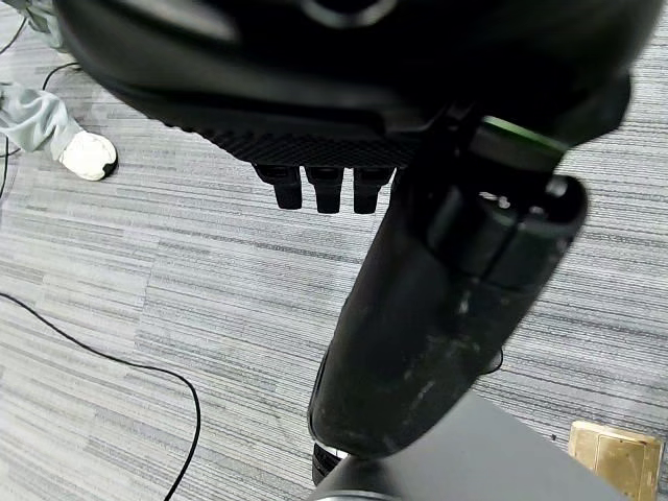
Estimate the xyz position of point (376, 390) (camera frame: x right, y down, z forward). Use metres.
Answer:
(0.006, 0.028, 0.069)

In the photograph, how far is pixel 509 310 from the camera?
5.3cm

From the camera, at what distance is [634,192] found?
507mm

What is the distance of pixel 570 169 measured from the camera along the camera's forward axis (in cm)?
53.7

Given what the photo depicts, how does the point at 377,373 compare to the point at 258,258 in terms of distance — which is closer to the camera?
the point at 377,373

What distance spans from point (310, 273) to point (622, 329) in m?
0.526

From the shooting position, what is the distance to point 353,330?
67mm

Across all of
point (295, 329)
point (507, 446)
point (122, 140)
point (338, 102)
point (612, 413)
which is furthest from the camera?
point (122, 140)

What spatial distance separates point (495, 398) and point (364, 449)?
518 millimetres

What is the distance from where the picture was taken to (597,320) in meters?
0.493

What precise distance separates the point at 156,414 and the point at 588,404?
806mm

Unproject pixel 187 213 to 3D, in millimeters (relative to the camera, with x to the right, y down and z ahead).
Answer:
(-383, -117, 747)

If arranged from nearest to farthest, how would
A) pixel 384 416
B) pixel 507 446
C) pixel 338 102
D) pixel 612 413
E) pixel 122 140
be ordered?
pixel 338 102 → pixel 384 416 → pixel 507 446 → pixel 612 413 → pixel 122 140

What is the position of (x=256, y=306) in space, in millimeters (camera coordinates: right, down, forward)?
(-196, 90, 664)

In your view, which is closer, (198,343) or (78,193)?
(198,343)

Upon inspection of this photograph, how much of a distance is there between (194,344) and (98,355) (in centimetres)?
26.7

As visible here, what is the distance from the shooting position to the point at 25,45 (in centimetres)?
100.8

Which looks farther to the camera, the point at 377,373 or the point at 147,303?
the point at 147,303

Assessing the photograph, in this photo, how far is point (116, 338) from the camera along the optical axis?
2.421ft

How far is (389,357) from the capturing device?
2.49 inches

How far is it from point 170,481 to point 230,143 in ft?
2.677

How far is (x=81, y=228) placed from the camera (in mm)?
823

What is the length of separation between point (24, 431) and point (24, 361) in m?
0.171
